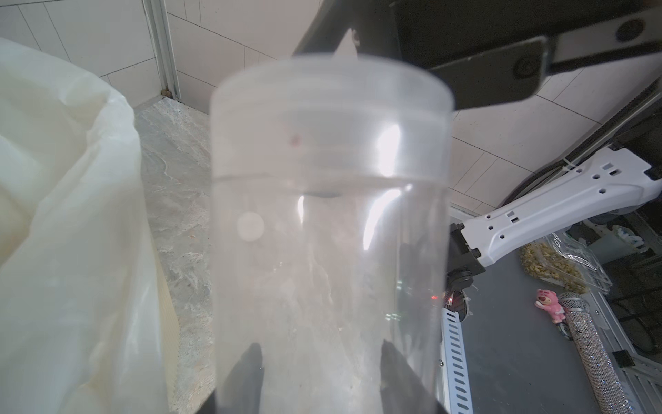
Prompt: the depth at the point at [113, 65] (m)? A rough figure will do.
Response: 0.52 meters.

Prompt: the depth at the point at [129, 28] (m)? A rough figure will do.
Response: 0.52 meters.

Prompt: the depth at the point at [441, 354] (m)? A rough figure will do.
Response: 0.41 meters.

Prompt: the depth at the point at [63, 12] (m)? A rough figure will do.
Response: 0.41 meters.

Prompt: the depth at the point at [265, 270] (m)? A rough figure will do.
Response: 0.08 meters.

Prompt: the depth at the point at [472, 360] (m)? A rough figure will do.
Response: 0.42 meters.

